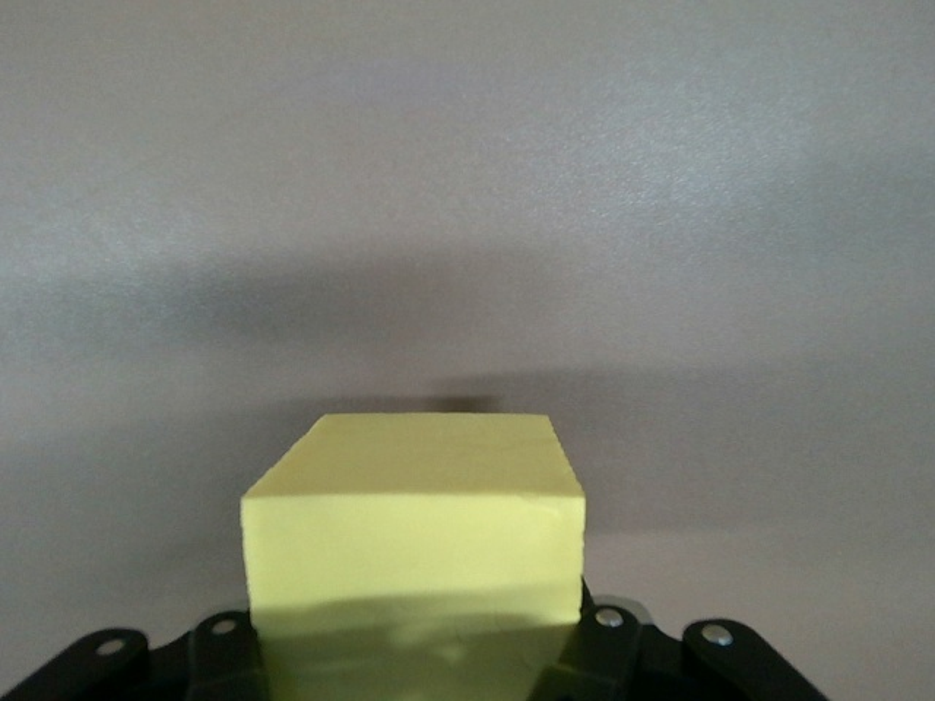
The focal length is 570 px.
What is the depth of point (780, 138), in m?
0.180
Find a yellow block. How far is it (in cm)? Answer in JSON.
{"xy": [414, 541], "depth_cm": 10.2}
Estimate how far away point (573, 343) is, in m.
0.195
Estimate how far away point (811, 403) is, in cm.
19.8
